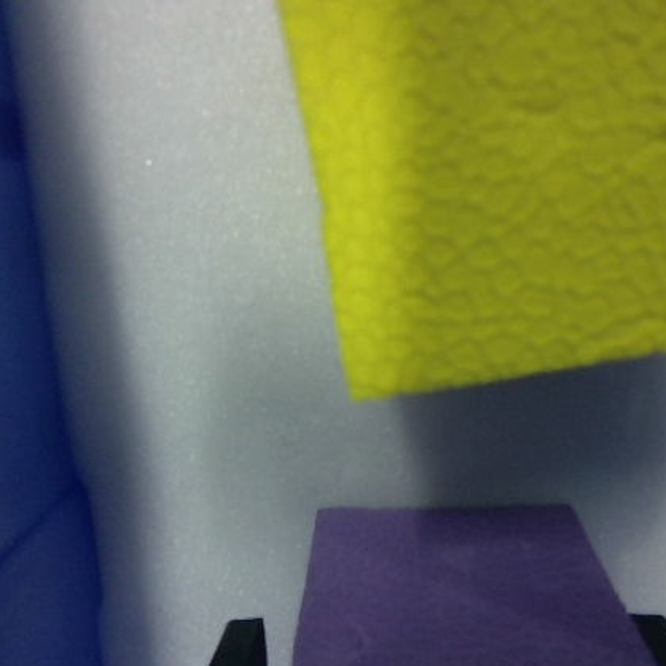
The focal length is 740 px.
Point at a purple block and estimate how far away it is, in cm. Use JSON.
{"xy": [469, 639], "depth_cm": 12.1}
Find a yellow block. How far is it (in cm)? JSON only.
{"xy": [540, 191], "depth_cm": 9.2}
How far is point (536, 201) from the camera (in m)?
0.092
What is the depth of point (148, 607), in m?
0.178
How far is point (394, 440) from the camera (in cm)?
16.8
